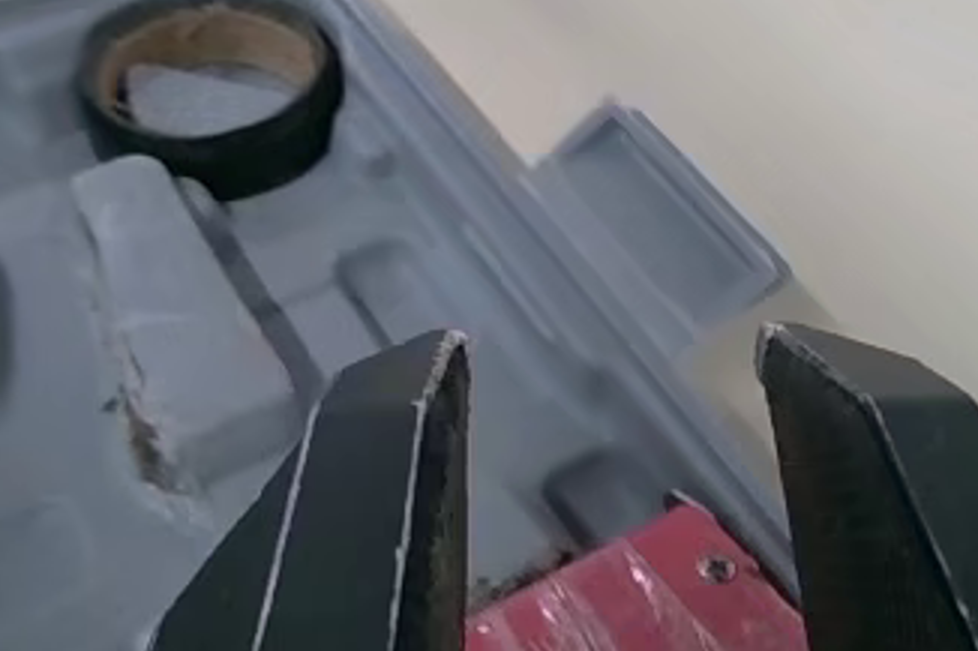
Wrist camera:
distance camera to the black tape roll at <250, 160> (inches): 6.8
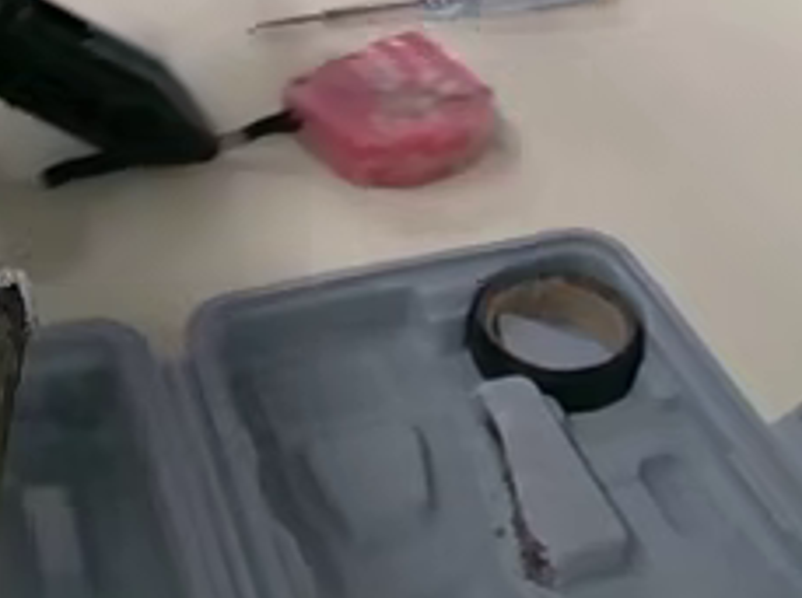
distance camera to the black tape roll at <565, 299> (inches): 13.7
